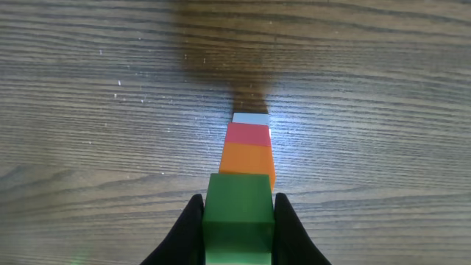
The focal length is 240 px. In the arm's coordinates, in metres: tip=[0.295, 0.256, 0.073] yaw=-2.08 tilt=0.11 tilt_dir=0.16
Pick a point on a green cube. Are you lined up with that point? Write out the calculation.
Green cube: pixel (238, 217)
Going straight down, the gripper lands at: (235, 208)
Offset right in the image ≈ 0.001 m
Offset up in the image ≈ 0.008 m (measured in the arm's xy plane; from this camera angle, the point appears below the landing spot)
Image right, in the arm's axes = (cos(yaw), sin(yaw)) = (cos(-2.08), sin(-2.08)) = (-0.487, -0.873)
Image up, in the arm's axes = (-sin(yaw), cos(yaw)) = (0.873, -0.487)
Move = offset right · image right + offset up · image up = 0.001 · (-0.487, -0.873) + 0.008 · (0.873, -0.487) = (0.006, -0.005) m
Goal = tip + move = (0.295, 0.256) + (0.006, -0.005) = (0.301, 0.251) m
Length of the move = √(0.006² + (-0.005)²) = 0.008 m
Lined up (within 0.02 m)? 0.008 < 0.02, so yes
